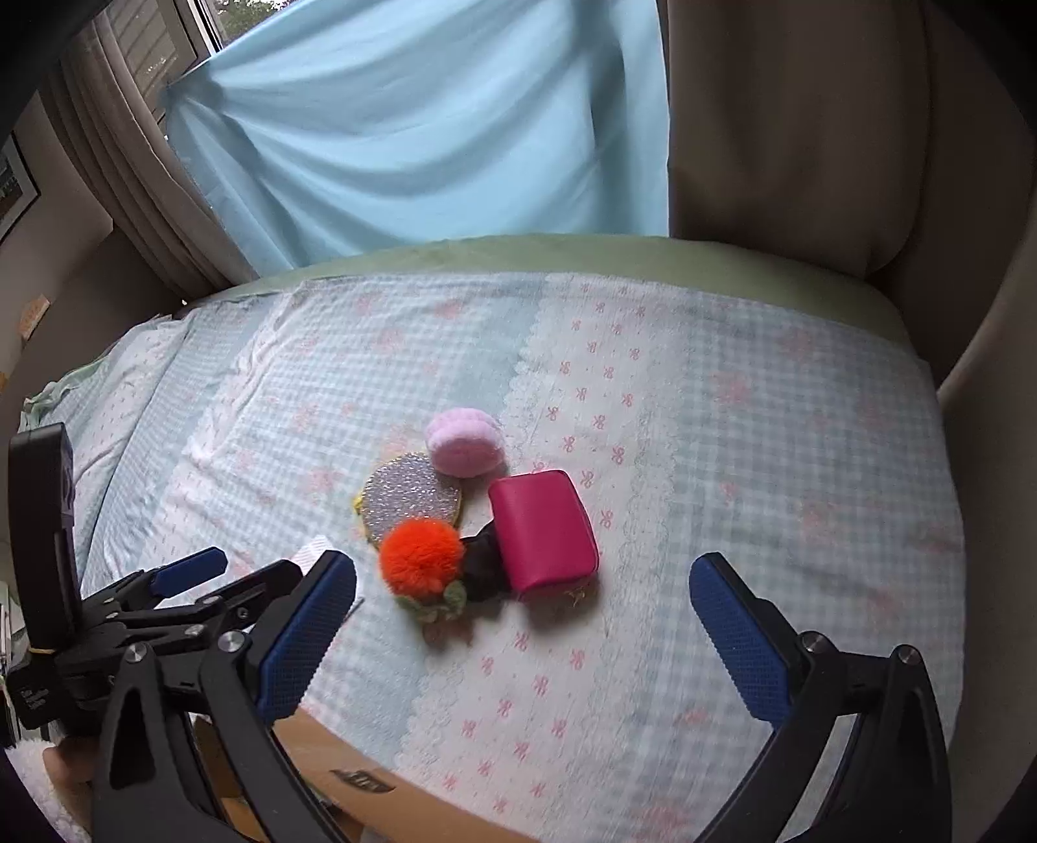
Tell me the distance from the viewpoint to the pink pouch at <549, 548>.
Maybe 28.7 centimetres.
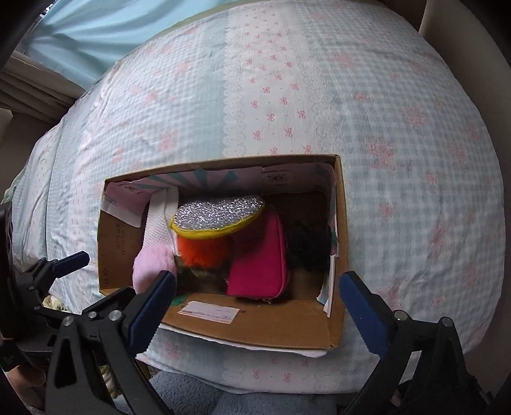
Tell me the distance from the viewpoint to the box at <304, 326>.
Maybe 16.2 centimetres.
